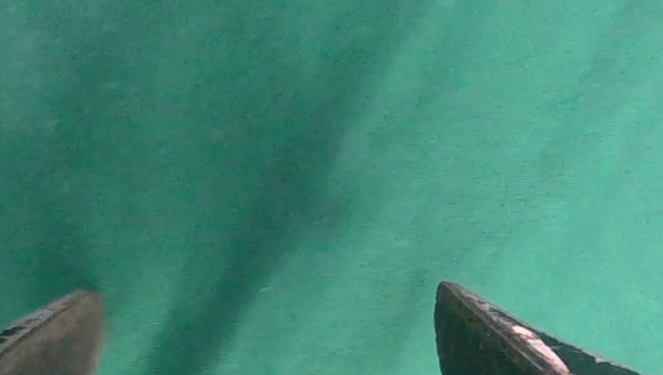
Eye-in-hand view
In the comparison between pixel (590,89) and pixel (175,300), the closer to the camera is pixel (175,300).
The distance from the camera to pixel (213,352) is 0.157 m.
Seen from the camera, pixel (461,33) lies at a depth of 0.176 m.
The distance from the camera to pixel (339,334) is 0.175 m.
